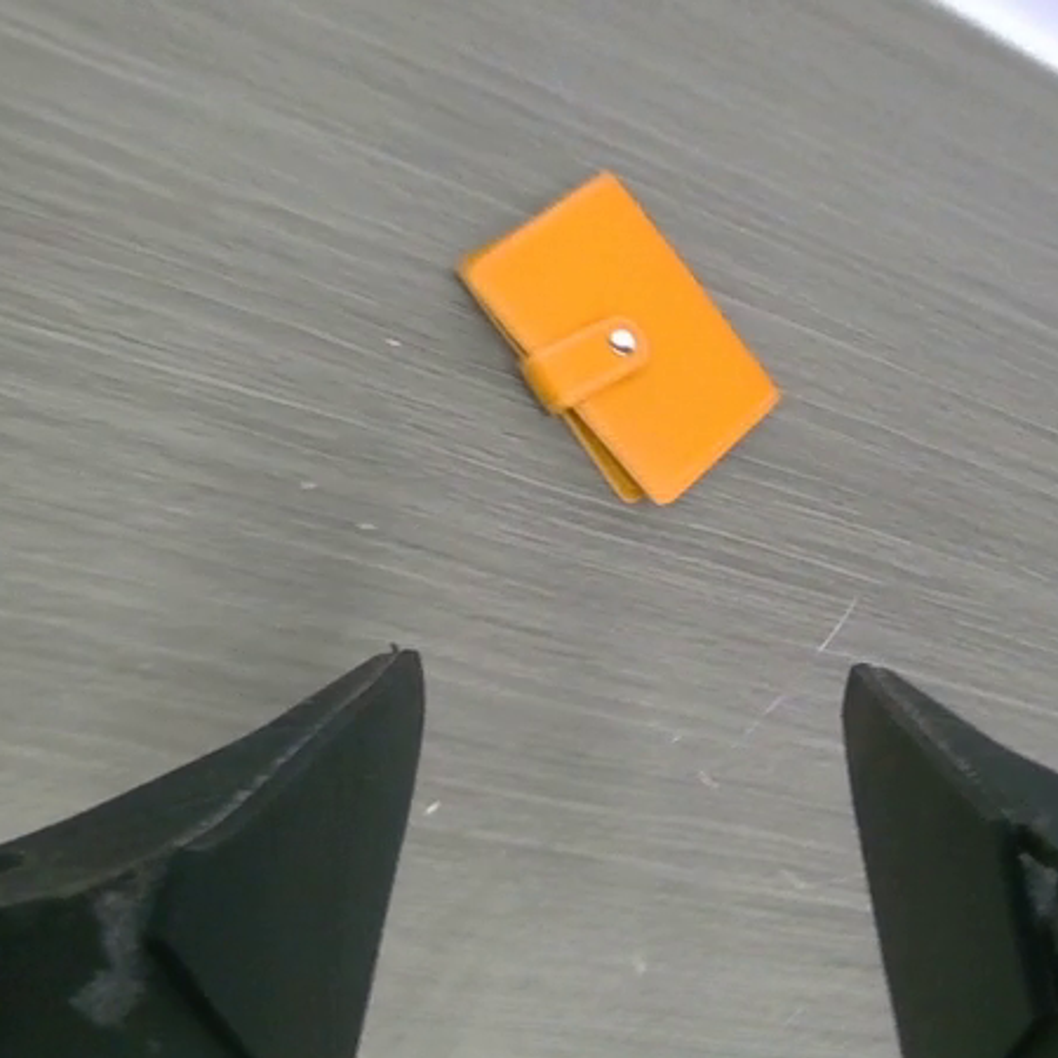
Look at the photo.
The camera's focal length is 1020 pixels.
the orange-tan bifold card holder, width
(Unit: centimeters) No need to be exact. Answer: 10 centimeters
